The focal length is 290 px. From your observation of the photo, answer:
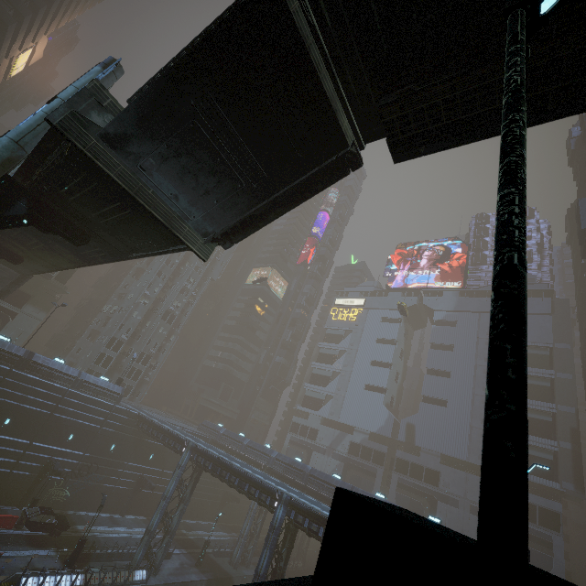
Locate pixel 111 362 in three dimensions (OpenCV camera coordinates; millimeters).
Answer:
(-31655, 12040, 51031)

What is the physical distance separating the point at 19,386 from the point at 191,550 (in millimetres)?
28800

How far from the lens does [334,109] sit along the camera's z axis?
8.26 meters

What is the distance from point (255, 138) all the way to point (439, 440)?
207 feet

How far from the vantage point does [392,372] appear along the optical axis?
68812 millimetres

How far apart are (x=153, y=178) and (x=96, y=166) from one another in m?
1.44

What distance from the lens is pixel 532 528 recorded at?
43.0m

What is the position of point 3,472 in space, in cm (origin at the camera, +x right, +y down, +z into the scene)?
(-2990, 1857, 3023)

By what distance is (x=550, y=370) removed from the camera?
5222 centimetres

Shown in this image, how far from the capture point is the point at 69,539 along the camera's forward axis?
29.2 m

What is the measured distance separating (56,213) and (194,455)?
2848 cm

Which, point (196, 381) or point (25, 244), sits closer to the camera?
point (25, 244)

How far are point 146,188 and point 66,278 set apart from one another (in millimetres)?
54473

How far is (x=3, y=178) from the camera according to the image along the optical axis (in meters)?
11.2

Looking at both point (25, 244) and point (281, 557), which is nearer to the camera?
point (25, 244)

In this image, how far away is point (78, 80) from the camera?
491 inches

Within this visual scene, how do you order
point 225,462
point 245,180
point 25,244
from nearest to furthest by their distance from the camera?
point 245,180, point 25,244, point 225,462

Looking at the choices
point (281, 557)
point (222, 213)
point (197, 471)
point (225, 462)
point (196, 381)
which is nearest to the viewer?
point (222, 213)

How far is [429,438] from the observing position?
183 ft

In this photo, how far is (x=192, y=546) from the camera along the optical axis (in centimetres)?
3884

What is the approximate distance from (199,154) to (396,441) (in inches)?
2653

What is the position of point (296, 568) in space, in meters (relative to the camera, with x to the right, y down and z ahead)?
(0.50, 42.55, 45.31)

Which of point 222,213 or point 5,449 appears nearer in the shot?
point 222,213
